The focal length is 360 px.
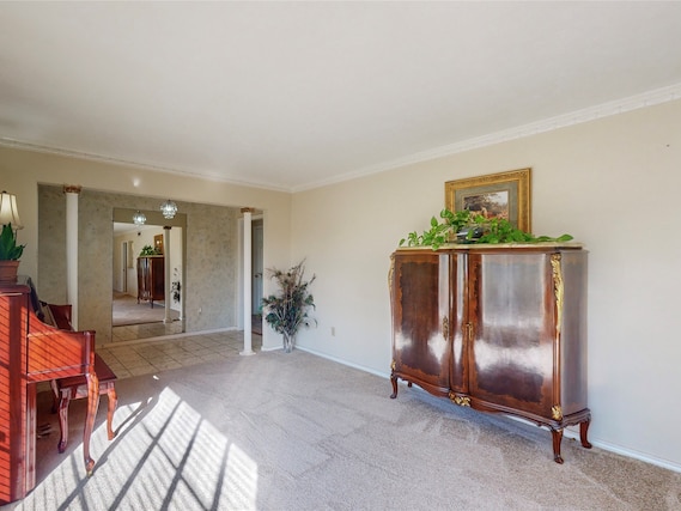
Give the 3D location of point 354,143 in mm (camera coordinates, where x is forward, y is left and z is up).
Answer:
(3533, -136, 1111)

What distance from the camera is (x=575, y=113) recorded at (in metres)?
2.83

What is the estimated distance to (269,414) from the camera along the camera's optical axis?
3.13m

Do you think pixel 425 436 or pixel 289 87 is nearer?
pixel 289 87

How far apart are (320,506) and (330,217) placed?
3552 mm

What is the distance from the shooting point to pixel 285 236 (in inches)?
218

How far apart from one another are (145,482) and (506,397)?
251 cm

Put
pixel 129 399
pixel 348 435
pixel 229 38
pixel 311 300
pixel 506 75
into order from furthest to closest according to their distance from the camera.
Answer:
pixel 311 300 > pixel 129 399 > pixel 348 435 > pixel 506 75 > pixel 229 38

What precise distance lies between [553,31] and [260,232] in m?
6.59

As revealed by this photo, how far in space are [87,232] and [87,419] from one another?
4.13 meters

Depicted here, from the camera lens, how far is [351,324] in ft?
15.3

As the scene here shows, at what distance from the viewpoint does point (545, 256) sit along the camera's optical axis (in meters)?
2.54

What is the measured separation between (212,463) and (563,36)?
10.7ft

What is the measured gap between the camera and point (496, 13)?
1702mm

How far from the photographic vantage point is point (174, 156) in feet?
12.7

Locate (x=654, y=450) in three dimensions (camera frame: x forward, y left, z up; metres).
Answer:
(2.53, -2.13, -1.33)

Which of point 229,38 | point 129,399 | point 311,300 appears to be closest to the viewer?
point 229,38

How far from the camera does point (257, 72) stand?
2.18m

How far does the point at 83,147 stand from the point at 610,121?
184 inches

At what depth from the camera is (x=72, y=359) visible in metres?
2.18

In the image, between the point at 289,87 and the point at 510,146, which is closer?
the point at 289,87

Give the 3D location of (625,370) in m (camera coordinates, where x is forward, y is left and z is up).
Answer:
(2.65, -2.03, -0.82)

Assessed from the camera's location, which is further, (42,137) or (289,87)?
(42,137)
